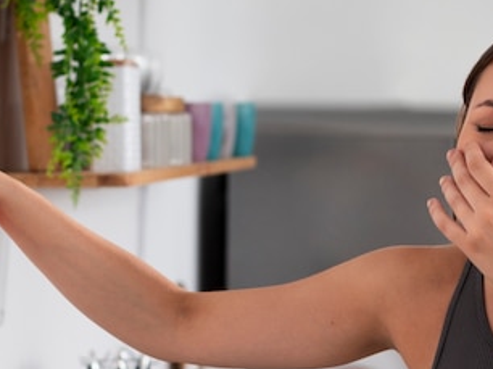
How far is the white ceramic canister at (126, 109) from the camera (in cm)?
180.9
